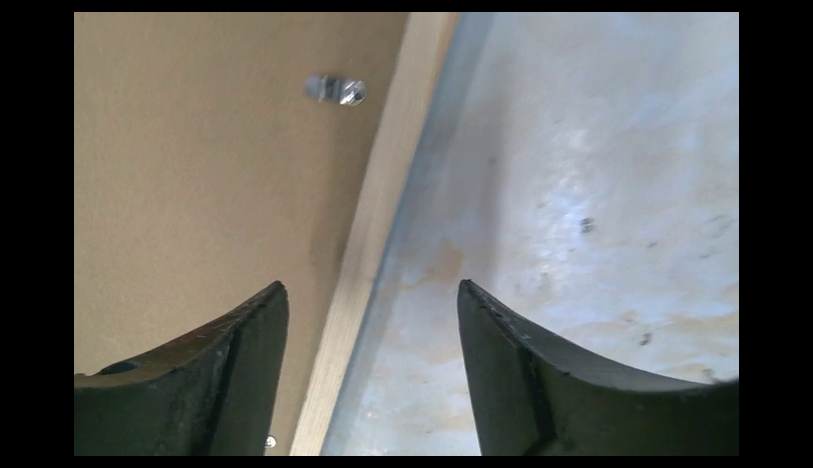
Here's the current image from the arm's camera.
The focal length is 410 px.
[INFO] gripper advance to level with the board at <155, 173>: 0.06 m
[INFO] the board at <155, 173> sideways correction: left: 0.10 m
